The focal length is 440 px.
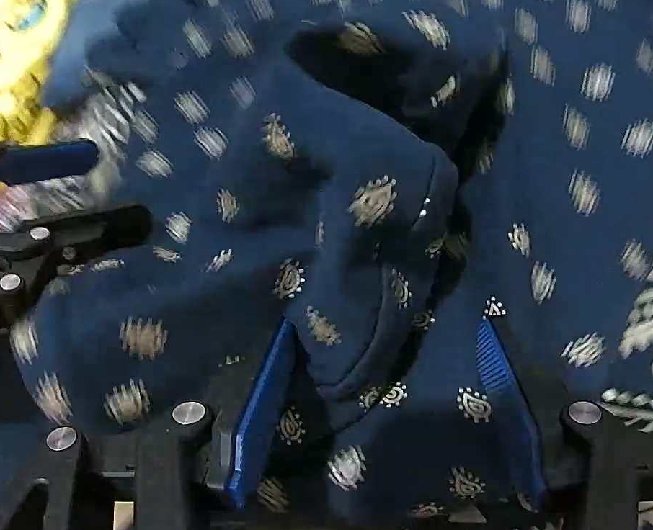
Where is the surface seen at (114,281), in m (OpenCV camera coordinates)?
(-0.064, 0.006, 0.123)

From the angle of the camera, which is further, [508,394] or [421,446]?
[421,446]

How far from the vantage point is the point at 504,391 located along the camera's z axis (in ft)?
0.290

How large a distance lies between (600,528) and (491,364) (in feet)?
0.184

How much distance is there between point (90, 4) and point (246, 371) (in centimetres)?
47.8

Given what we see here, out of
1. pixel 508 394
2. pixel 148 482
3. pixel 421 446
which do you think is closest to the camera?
pixel 148 482

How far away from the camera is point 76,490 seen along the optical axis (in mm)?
59

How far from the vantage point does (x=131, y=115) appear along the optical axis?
0.770 ft

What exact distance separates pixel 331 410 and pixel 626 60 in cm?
19.2

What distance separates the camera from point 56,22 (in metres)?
0.364

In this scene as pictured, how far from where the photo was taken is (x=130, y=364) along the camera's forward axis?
0.111 meters

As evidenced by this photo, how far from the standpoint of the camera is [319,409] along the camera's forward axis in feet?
0.378

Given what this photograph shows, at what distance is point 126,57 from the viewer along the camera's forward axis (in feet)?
0.862

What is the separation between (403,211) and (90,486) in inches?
3.87

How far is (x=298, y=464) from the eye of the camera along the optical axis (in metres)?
0.113

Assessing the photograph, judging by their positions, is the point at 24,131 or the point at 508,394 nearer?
the point at 508,394

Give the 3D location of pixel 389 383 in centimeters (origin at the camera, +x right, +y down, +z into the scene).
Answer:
(1.7, 3.4, 12.1)

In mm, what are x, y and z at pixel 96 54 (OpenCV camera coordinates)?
(-181, -153, 278)

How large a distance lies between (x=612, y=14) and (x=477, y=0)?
0.234ft

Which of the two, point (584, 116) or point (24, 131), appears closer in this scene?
point (584, 116)

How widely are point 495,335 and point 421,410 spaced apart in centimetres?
3.1

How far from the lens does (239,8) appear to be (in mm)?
239

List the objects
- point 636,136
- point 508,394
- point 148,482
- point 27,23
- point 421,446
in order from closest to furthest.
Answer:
point 148,482 < point 508,394 < point 421,446 < point 636,136 < point 27,23
